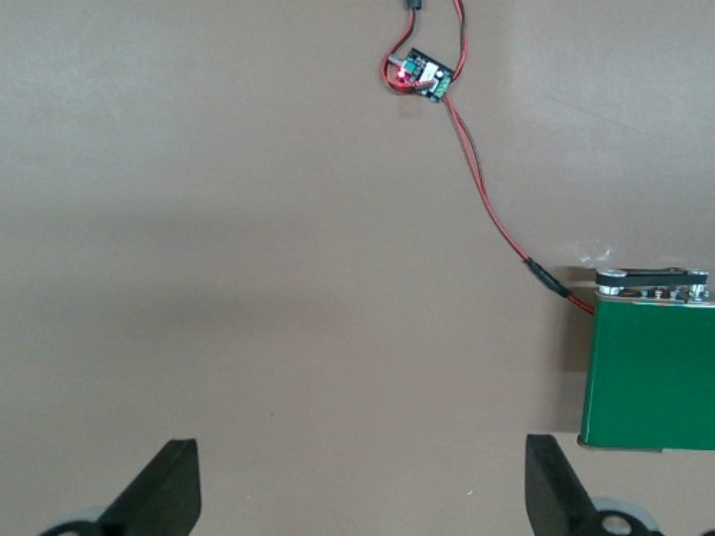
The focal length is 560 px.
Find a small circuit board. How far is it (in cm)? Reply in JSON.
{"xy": [422, 70], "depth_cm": 54.2}
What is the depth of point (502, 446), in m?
0.623
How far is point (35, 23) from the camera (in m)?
0.536
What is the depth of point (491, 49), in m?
0.549
